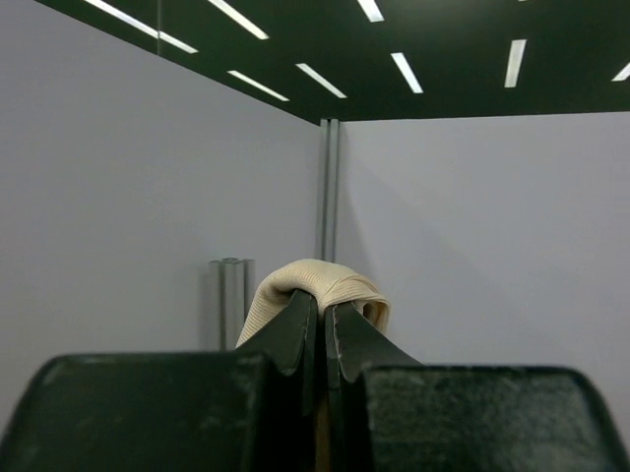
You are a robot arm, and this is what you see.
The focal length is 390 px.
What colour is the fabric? The fabric is cream.
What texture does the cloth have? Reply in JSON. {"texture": "finely ribbed"}
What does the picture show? A piece of cream fabric sits at the tips of a dark gripper, with plain pale walls, grey vertical posts and a dark ceiling with strips of light behind it.
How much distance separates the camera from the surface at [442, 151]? Its depth is about 77.8 centimetres.
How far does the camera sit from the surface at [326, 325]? 9.6 centimetres or so.
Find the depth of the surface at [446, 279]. It's about 77.5 centimetres away.
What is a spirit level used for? A spirit level is used to check whether a surface is perfectly horizontal or vertical.
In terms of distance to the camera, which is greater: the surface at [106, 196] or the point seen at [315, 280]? The surface at [106, 196], it's more distant.
